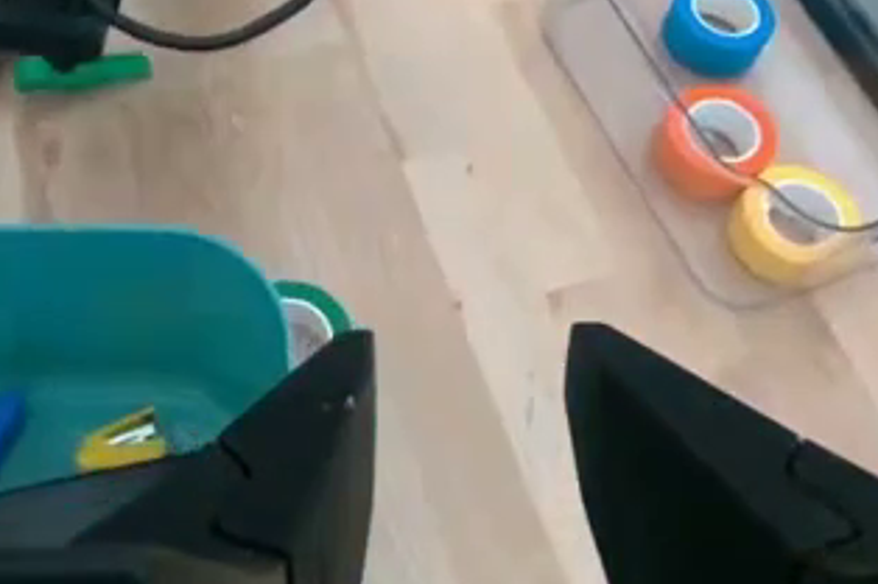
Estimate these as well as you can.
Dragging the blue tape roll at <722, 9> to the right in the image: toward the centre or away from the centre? away from the centre
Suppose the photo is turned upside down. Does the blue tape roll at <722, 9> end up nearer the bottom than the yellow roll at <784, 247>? yes
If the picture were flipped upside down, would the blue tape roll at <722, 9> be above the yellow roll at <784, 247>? no
